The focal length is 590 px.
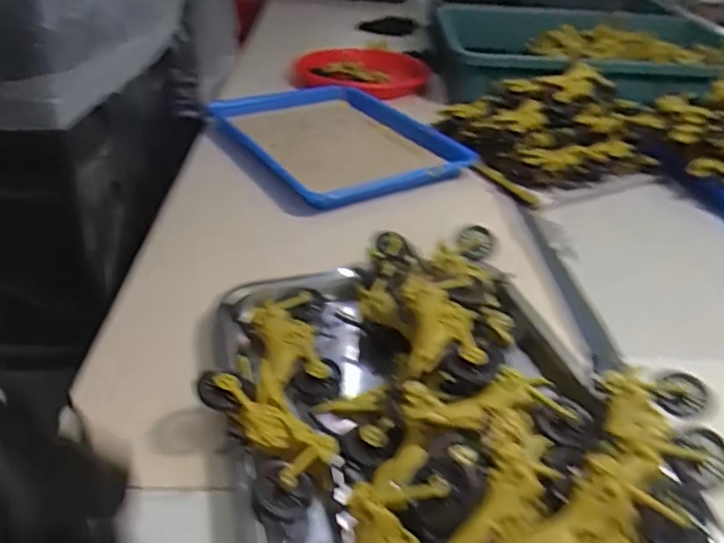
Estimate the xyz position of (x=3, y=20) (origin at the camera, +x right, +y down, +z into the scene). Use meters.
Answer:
(-0.229, -0.160, 0.375)

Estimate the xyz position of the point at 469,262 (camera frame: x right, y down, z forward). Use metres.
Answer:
(0.096, -0.008, 0.522)

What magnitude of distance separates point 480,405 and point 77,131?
38.7 centimetres

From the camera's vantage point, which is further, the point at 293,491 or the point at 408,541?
the point at 293,491

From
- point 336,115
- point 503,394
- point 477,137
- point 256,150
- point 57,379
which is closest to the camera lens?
point 503,394

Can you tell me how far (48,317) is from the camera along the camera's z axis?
1.711 ft

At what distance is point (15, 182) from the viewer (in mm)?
448

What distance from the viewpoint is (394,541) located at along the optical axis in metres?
0.305

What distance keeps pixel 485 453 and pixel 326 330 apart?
0.176m

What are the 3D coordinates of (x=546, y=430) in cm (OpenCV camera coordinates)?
(11.3, 9.8, 36.2)

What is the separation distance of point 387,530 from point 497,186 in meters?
0.504

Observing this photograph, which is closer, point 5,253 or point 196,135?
point 5,253

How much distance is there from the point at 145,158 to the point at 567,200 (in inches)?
20.09

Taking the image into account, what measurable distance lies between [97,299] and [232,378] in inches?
8.21

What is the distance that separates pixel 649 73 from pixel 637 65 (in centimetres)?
2.8

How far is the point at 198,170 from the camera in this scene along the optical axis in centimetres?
76.5

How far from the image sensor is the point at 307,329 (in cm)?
46.1

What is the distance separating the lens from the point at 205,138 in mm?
808

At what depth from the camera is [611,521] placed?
30.7cm

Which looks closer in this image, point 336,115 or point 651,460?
point 651,460

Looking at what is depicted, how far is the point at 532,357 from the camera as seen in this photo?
483 mm

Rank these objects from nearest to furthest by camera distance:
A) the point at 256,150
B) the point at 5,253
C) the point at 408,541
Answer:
the point at 408,541
the point at 5,253
the point at 256,150

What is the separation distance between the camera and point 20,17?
0.375 metres
